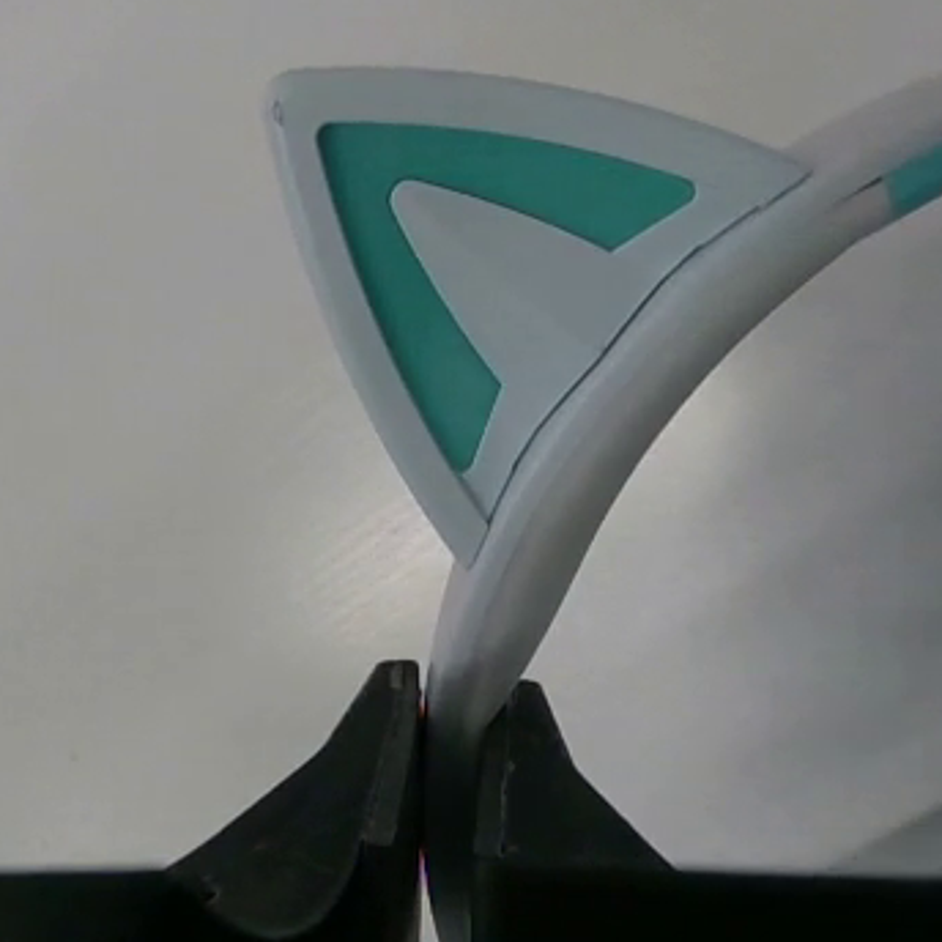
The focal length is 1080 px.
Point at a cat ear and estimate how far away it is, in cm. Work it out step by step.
Location: (491, 223)
Endpoints: (299, 71), (610, 344)
Apparent size = sqrt((610 - 299)**2 + (344 - 71)**2) = 414 px
True size ~ 4.0 cm
Depth = focal length * true size / apparent size = 1080 * 4.0 / 414 = 10.4 cm
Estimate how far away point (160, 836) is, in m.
0.396
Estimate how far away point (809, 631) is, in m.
0.319
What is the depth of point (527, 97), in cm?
10.4
